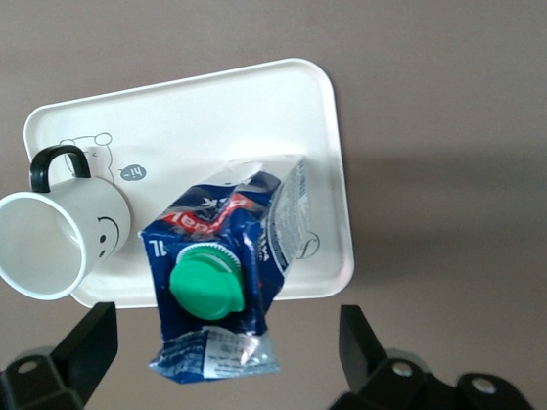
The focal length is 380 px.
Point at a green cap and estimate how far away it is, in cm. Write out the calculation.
Location: (205, 278)
Edge pixels: (201, 244), (209, 319)
Size in pixels = sqrt((209 - 201)^2 + (319 - 244)^2) = 75 px
Physical size: about 3.3 cm
Distance from the camera = focal length * physical size / size in pixels = 380 * 3.3 / 75 = 16.7 cm
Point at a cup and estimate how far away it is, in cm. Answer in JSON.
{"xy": [49, 234], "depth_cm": 37.3}
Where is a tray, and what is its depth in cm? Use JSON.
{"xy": [153, 140], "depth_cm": 36.4}
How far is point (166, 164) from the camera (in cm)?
36.7
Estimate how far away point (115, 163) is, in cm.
37.6
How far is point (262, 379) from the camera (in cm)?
40.1
